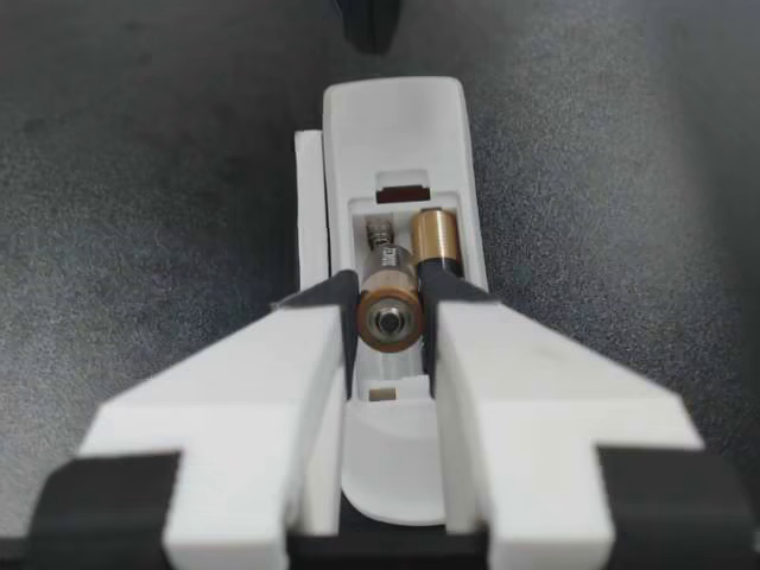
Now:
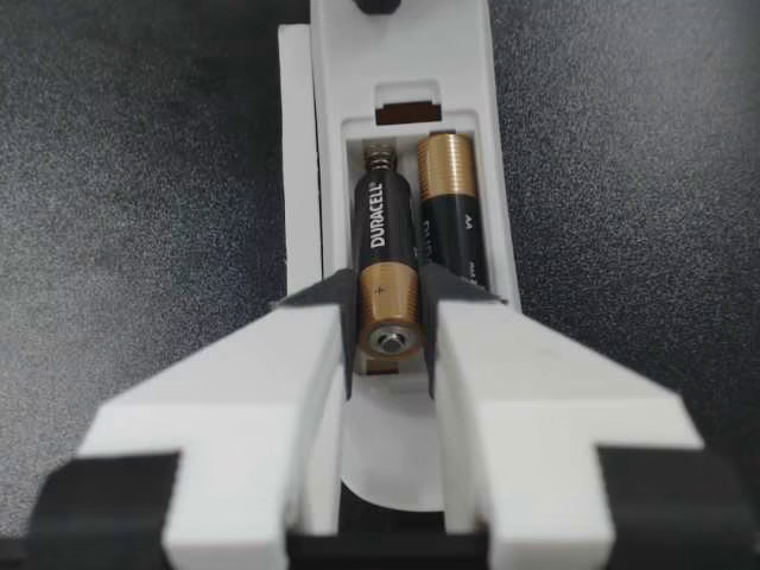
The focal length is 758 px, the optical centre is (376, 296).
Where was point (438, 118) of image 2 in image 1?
[427, 198]
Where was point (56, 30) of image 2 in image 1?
[111, 136]
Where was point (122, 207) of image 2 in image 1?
[162, 276]
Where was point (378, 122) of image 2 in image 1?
[378, 201]
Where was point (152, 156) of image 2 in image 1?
[189, 235]
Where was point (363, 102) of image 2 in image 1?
[366, 186]
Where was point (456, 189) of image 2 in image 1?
[443, 254]
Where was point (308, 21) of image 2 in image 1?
[320, 128]
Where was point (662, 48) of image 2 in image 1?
[611, 147]
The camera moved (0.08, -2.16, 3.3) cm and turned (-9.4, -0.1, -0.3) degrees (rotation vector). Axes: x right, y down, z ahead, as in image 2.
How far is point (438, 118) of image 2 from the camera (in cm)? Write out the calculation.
In image 1: (427, 198)
Lens distortion: small
With the camera's turn undone = (427, 198) rotated by (9.4, 0.1, 0.3) degrees = (431, 68)
Shift in y = 68 - 118 = -50 px
Pixels from centre = 68 - 296 = -228 px
Depth = (focal length × move down - pixels from centre × move ahead) / shift = (758 × (-2.16) - (-228) × 3.3) / (-50) = (-1637.28 - (-752.4)) / (-50) = -884.88 / (-50) = 17.7 cm
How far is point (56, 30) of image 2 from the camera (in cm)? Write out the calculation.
In image 1: (111, 136)
Lens distortion: small
With the camera's turn undone = (111, 136) rotated by (9.4, 0.1, 0.3) degrees = (100, -1)
Shift in x = 100 - 56 = 44 px
Pixels from centre = 100 - 376 = -276 px
Depth = (focal length × move right - pixels from centre × move ahead) / shift = (758 × 0.08 - (-276) × 3.3) / 44 = (60.64 - (-910.8)) / 44 = 971.44 / 44 = 22.1 cm
